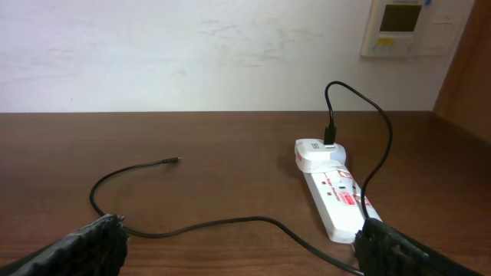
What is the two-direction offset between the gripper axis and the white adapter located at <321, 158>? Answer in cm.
Right: 11.0 cm, down: 10.5 cm.
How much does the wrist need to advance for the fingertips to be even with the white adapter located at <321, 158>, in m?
0.243 m.
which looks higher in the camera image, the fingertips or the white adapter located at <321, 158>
The white adapter located at <321, 158>.
